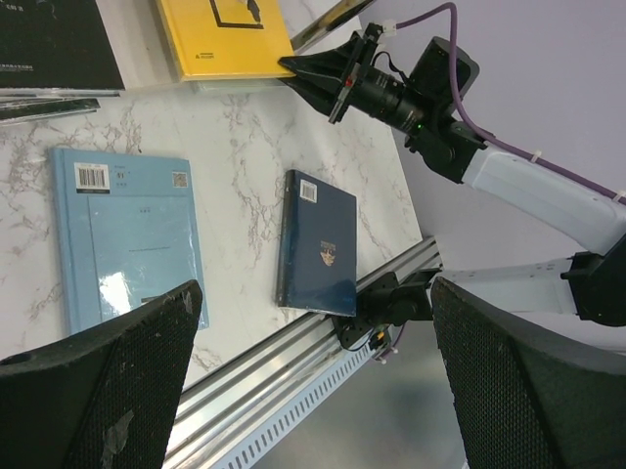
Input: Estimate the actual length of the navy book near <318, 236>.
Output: close to 21.4 centimeters
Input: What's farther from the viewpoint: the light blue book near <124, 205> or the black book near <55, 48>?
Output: The light blue book is the farther one.
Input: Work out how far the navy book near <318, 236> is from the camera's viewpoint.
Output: Close to 61.3 centimeters.
